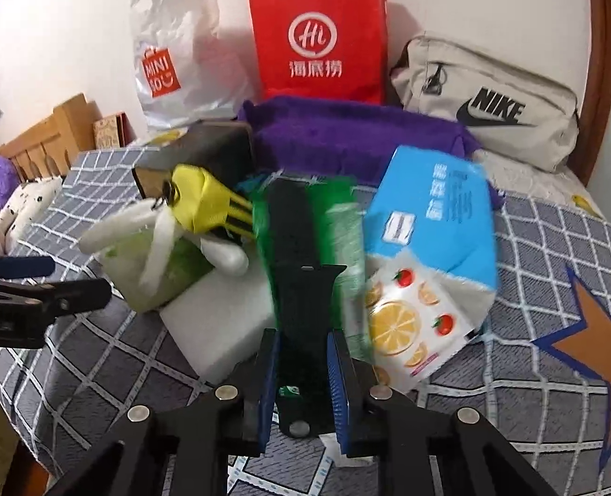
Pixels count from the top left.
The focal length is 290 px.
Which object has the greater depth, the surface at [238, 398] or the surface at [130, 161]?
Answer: The surface at [130, 161].
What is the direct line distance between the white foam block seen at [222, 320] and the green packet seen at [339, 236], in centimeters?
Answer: 7.8 centimeters.
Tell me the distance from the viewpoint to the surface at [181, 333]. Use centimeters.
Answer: 14.8 centimeters.
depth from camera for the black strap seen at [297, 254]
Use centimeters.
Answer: 13.5 centimeters.
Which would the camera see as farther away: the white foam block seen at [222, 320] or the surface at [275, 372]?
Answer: The white foam block seen at [222, 320].
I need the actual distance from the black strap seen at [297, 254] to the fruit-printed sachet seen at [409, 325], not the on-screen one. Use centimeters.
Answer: 6.7 centimeters.
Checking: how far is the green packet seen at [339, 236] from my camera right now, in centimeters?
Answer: 15.2 centimeters.
